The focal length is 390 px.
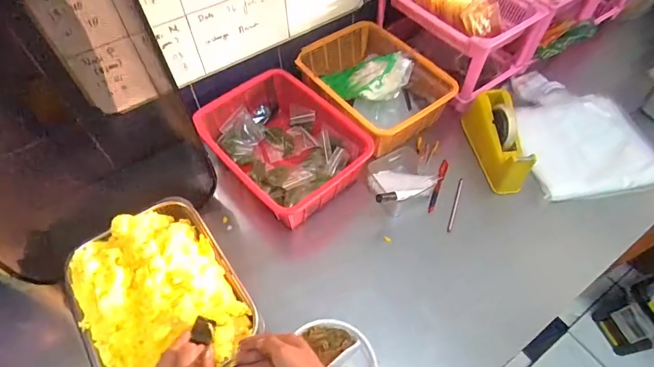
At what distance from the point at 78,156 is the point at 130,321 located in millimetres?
365

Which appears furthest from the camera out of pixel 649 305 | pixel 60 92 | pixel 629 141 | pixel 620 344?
pixel 620 344

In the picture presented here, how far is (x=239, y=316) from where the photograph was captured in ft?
1.840

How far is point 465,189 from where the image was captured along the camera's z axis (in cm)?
90.4

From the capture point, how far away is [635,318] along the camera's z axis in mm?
1267

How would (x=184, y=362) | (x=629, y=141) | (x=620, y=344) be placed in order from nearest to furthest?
(x=184, y=362) < (x=629, y=141) < (x=620, y=344)

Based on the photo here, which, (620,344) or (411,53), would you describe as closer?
(411,53)

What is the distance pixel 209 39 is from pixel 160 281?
1.425ft

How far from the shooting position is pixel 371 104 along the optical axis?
2.676ft

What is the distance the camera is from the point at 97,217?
30.38 inches

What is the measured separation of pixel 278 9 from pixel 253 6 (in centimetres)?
5.5

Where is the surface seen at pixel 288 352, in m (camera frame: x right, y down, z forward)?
(-0.041, 0.180, 0.422)

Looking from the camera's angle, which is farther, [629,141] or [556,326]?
[556,326]

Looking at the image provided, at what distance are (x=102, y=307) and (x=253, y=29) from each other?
54.2 cm

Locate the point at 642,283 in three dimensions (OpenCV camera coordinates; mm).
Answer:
(951, 302, 1192)

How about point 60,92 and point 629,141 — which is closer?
point 60,92

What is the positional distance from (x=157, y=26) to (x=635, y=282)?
1475 millimetres

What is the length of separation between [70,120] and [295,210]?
43.8 cm

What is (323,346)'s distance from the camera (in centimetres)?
55.9

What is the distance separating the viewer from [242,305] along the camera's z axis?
57.6 cm

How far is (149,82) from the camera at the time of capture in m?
0.674

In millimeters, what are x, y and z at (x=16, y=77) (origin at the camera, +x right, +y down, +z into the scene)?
(-507, -173, 643)

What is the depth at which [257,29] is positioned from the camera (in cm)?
76.4
